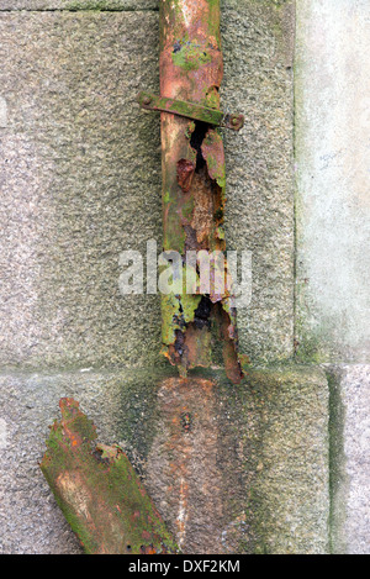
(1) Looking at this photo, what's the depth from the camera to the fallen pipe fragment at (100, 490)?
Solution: 120 cm
